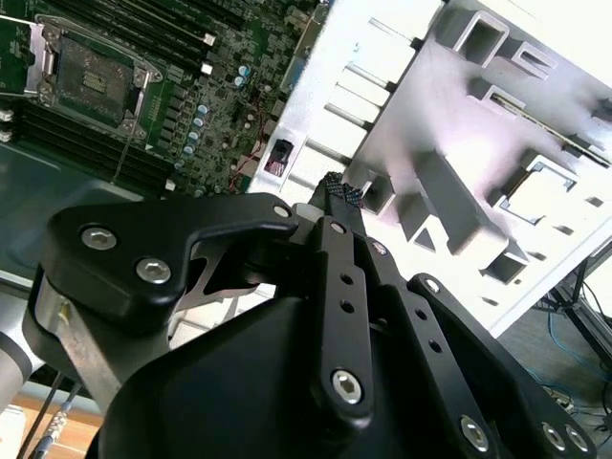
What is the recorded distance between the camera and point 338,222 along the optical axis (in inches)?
4.91

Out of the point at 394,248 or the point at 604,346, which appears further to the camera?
the point at 604,346

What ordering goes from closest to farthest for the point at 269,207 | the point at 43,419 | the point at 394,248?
the point at 269,207 → the point at 394,248 → the point at 43,419

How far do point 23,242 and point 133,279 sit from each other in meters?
0.264

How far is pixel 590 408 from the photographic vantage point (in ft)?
6.218

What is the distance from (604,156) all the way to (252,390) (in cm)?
39.6

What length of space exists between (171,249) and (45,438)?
55.6 centimetres

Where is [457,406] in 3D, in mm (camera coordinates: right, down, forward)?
(28, 33, 69)

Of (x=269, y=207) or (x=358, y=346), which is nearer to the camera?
(x=358, y=346)

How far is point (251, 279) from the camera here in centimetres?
10.9

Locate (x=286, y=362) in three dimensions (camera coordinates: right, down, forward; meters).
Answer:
(-0.003, 0.025, 0.071)

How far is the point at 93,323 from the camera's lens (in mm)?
70

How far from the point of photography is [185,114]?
13.10 inches

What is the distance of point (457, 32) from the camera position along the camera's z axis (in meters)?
0.280

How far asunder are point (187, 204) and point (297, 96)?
0.332 feet

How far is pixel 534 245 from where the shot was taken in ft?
1.382

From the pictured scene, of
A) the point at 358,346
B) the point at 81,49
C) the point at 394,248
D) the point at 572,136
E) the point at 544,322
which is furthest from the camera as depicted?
the point at 544,322

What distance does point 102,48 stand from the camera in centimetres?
30.5

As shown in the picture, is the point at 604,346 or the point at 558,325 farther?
the point at 558,325

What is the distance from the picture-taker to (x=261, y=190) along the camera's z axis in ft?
0.671

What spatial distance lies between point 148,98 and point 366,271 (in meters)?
0.289

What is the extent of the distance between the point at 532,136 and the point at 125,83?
1.202 feet

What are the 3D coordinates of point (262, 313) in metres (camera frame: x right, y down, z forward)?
(-0.009, 0.018, 0.081)
